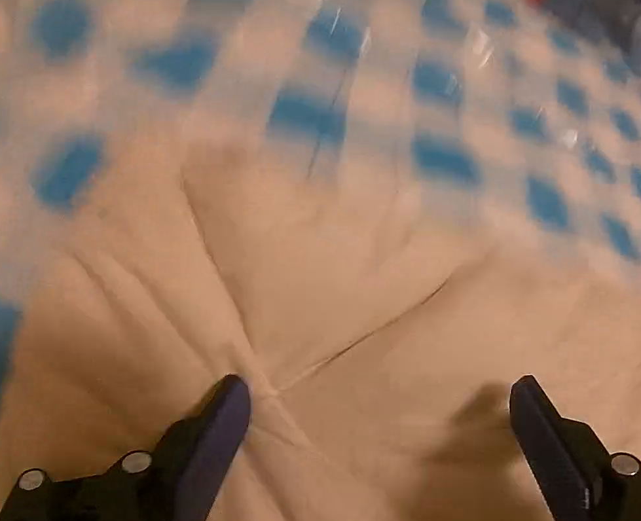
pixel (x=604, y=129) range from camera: 0.421 m
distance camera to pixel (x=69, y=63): 0.213 m
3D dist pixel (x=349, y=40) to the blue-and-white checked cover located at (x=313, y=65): 0.056 m
